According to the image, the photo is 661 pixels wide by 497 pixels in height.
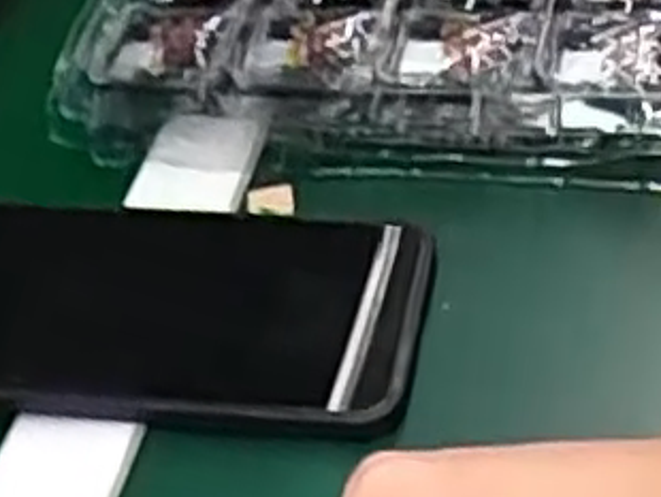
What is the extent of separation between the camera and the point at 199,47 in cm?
48.7

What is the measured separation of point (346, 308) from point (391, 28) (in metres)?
0.115

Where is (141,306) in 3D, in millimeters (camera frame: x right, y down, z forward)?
(-57, 17, 414)

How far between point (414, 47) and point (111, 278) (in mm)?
127

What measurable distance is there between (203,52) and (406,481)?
0.234 metres

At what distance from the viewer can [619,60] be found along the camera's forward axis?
427 mm

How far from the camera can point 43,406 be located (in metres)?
0.417

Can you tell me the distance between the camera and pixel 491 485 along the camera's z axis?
0.291 meters

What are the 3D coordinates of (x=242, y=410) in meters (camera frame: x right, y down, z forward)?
(-0.025, 0.047, 0.397)

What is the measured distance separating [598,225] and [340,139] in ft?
0.303

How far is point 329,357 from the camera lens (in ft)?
1.308

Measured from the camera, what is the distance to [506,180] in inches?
17.54

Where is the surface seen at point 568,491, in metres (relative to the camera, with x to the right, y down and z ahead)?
(0.051, 0.053, 0.290)

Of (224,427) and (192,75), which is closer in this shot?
(224,427)

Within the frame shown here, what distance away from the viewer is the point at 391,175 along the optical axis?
1.510 feet

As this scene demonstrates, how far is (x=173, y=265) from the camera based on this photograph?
430mm

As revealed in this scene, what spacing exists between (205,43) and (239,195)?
0.057 metres

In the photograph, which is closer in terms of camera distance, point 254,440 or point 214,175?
point 254,440

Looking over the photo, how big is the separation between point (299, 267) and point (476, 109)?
7.8 centimetres

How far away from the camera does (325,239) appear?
0.432 meters
